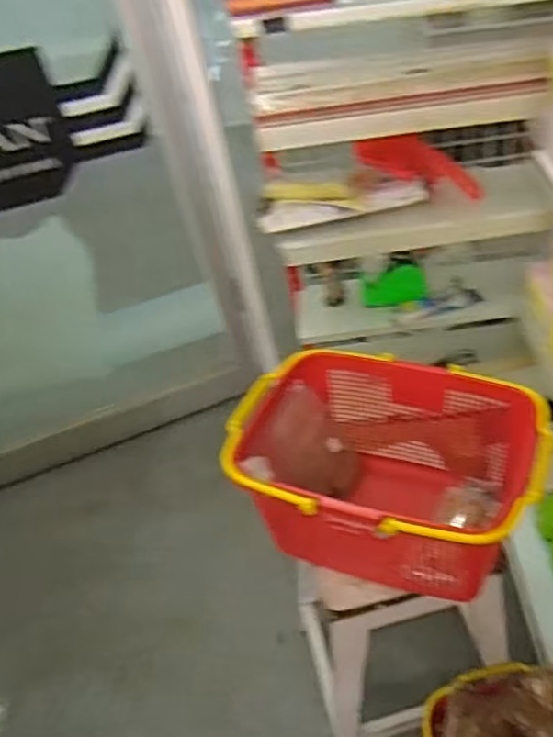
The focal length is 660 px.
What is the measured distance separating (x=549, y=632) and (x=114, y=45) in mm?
1675

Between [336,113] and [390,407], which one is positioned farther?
[336,113]

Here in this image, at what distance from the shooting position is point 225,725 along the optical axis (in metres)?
1.547

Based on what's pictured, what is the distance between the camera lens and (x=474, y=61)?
1514 millimetres

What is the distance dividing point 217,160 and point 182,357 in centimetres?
84.4

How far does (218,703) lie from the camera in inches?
62.01

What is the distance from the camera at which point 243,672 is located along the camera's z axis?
1602 mm

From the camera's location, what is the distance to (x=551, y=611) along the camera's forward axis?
4.496 feet

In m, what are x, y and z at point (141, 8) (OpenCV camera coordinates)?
(-0.271, -0.768, 1.651)

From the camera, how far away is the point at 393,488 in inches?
42.98

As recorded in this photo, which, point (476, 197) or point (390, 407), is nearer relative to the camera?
point (390, 407)

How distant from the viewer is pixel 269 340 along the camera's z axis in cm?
220.9

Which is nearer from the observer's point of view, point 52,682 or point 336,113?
point 336,113

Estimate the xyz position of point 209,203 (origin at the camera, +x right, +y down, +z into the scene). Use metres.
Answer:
(-0.161, -0.433, 1.944)

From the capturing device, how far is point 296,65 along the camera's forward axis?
59.79 inches

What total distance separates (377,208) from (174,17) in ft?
2.023

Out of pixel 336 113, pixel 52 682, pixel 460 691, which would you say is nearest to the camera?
pixel 460 691

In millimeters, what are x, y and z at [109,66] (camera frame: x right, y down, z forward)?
(-363, -680, 1741)

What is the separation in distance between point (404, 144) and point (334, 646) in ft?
3.777

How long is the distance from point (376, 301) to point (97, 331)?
88.5 centimetres

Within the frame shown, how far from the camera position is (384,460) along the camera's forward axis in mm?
1098

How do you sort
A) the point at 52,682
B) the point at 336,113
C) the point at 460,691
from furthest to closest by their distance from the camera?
the point at 52,682 → the point at 336,113 → the point at 460,691

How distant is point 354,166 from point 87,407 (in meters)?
1.224
